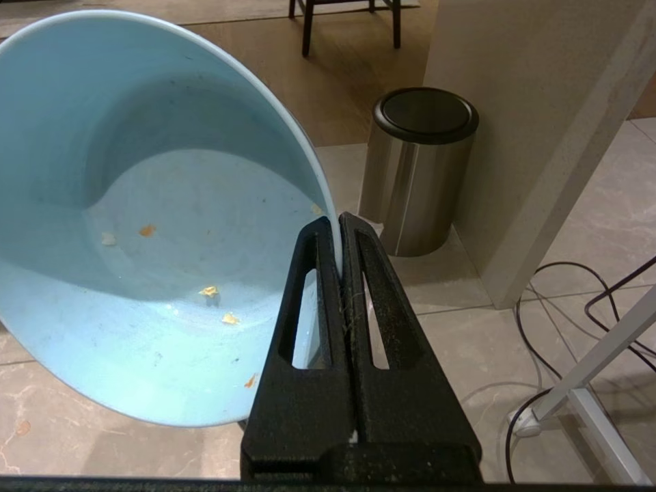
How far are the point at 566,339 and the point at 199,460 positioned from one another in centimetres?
72.4

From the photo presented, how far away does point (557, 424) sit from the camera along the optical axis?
30.69 inches

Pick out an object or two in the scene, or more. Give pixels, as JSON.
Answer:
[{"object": "dish", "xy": [134, 225]}]

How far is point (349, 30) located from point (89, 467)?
72.38 inches

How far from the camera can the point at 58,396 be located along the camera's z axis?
78.1cm

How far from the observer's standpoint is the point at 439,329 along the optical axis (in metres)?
0.90

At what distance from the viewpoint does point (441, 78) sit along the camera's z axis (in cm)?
106.5

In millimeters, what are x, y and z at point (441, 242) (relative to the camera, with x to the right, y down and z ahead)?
(260, -9, 1035)

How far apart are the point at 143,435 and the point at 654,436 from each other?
869 mm

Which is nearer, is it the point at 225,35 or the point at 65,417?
the point at 65,417

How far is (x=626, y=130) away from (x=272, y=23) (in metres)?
1.43

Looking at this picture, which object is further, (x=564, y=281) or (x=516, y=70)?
(x=564, y=281)

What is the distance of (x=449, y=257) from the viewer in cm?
102.6

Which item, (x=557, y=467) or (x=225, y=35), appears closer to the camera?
(x=557, y=467)

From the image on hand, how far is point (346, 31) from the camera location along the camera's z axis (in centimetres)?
190.2

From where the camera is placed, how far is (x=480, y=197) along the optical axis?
3.085ft

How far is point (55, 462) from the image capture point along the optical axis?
706 millimetres

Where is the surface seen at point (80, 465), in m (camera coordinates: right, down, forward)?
(-0.412, 0.364, 0.706)
